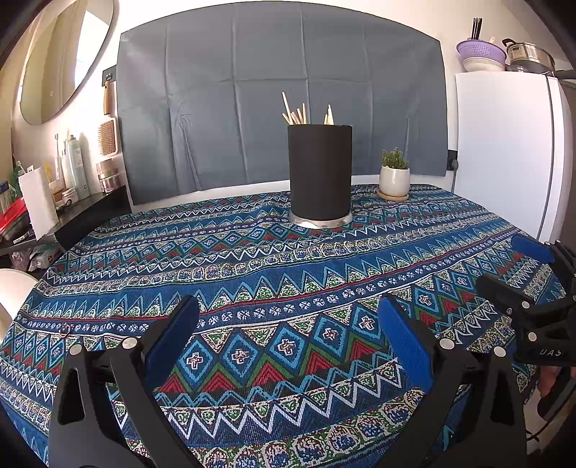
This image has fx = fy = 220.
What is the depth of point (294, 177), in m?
0.347
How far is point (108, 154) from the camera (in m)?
0.484
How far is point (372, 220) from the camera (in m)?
0.361
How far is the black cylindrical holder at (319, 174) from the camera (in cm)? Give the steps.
Physical size ≈ 10.0 cm
Opposite edges: (289, 176), (351, 176)
Size in the image = 351 − 289 = 62 px
Distance = focal length × physical size ÷ size in the image = 220 × 10.0 ÷ 62 = 35.5 cm
